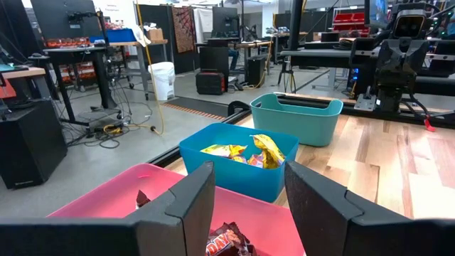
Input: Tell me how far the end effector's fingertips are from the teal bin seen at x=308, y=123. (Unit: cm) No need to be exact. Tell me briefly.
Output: About 41 centimetres from the teal bin seen at x=308, y=123.
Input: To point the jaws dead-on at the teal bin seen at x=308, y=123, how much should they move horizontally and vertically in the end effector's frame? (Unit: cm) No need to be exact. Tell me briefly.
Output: It's 16 centimetres right and 10 centimetres down.
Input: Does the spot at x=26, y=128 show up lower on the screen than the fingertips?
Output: No.
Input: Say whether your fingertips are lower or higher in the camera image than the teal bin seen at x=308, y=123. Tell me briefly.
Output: In the camera image, the fingertips appear lower than the teal bin seen at x=308, y=123.
